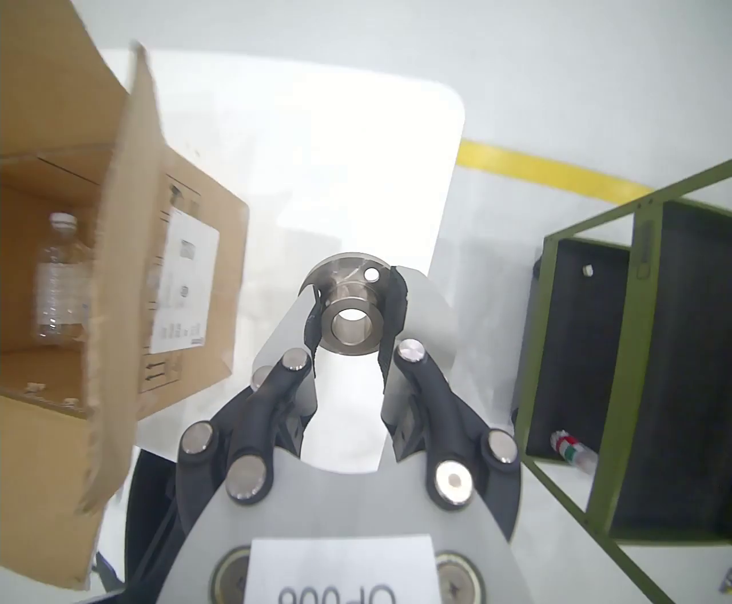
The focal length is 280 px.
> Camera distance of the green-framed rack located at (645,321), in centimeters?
44.7
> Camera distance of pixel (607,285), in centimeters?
78.1
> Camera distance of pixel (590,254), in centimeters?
79.1
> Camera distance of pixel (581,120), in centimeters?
94.3
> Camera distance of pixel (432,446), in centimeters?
6.4
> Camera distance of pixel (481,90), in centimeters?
97.8
